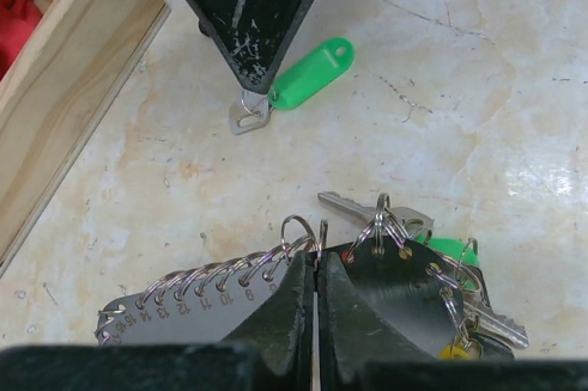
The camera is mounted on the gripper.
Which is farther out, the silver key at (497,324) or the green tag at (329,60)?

green tag

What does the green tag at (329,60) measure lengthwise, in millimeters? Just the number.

49

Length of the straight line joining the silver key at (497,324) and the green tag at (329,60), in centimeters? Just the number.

14

